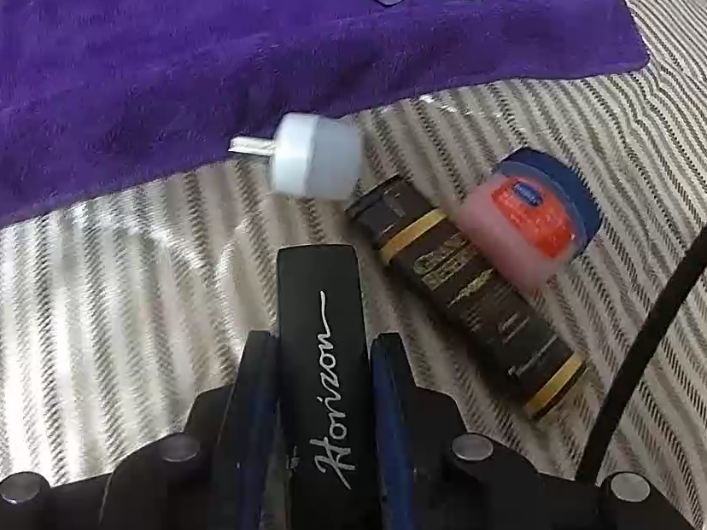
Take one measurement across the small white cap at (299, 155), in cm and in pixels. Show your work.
True size ≈ 3.8 cm
Opposite edges: (229, 148), (362, 162)
Apparent size = √((362 - 229)² + (162 - 148)²) = 134 px
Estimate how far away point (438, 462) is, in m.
0.077
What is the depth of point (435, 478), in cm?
7.4
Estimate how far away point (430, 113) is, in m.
0.174
